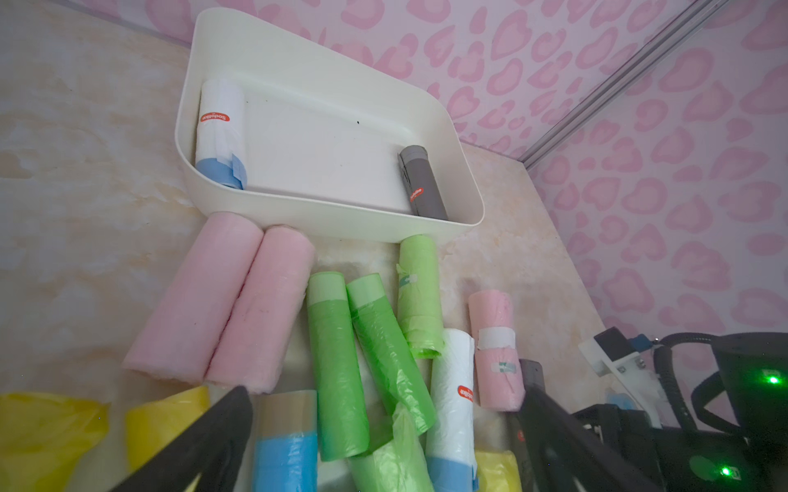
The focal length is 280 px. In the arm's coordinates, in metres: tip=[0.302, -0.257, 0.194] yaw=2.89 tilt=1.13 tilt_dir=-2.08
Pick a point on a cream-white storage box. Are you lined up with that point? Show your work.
Cream-white storage box: pixel (341, 221)
Spot straight below the gripper: (291, 423)
Gap right in the picture: about 0.017 m
Gap up in the picture: about 0.174 m
Picture right, in the arm's axes = (cos(yaw), sin(yaw)) = (cos(2.89), sin(2.89)) = (-0.969, 0.249)
Picture up, in the arm's axes = (-sin(yaw), cos(yaw)) = (-0.249, -0.969)
Move = gap right * picture right + gap up * picture up = 0.017 * (-0.969, 0.249) + 0.174 * (-0.249, -0.969) = (-0.060, -0.164) m
New position = tip + move = (0.302, -0.257) + (-0.060, -0.164) = (0.242, -0.421) m
Length of the move = sqrt((-0.060)^2 + (-0.164)^2) = 0.175 m
Lined up (within 0.02 m)? 0.175 >= 0.02, so no
